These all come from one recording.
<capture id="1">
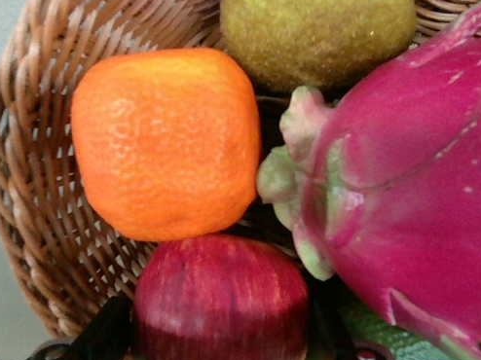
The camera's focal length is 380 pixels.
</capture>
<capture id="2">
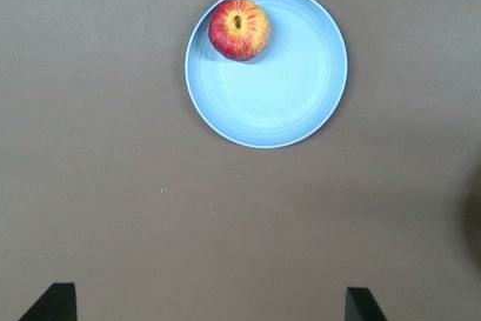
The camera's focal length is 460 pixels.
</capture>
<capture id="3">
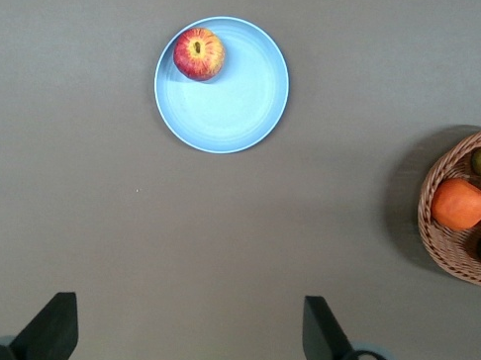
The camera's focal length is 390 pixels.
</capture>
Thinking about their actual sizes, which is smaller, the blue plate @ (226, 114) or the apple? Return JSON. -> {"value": "apple"}
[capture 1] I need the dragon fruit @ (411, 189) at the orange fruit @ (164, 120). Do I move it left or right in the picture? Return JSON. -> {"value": "left"}
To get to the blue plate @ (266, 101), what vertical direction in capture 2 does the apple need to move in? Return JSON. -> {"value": "down"}
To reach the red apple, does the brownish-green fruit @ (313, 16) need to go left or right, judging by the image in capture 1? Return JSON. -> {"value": "left"}
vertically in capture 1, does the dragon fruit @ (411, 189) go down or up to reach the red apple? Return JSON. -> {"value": "down"}
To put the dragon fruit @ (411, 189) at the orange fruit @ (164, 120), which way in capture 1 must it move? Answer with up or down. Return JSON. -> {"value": "up"}
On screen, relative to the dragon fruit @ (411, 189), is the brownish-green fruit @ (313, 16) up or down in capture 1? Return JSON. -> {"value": "up"}
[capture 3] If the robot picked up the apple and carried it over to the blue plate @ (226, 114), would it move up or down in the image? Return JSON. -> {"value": "down"}
